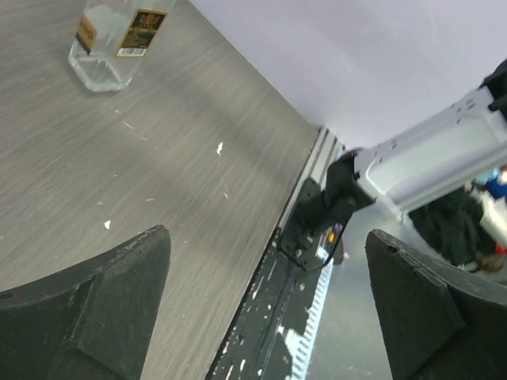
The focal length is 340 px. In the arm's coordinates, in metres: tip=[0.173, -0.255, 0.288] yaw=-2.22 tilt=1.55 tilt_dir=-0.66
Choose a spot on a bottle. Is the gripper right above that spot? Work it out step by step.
Bottle: pixel (120, 24)
Spot straight below the gripper: (97, 357)
Error right in the picture ≈ -0.103 m (measured in the arm's xy plane; from this camera angle, the point appears right of the landing spot)
Error up in the picture ≈ 0.292 m
Picture right, in the arm's axes = (cos(yaw), sin(yaw)) = (cos(-2.22), sin(-2.22)) = (-0.605, -0.797)
Picture up, in the arm's axes = (-sin(yaw), cos(yaw)) = (0.797, -0.605)
Move = error right * picture right + error up * picture up = -0.103 * (-0.605, -0.797) + 0.292 * (0.797, -0.605) = (0.295, -0.095) m
Target = tip + move = (0.173, -0.255) + (0.295, -0.095) = (0.468, -0.350) m
Length of the move = sqrt(0.295^2 + (-0.095)^2) = 0.310 m
Lined up (within 0.02 m)? 0.310 >= 0.02, so no
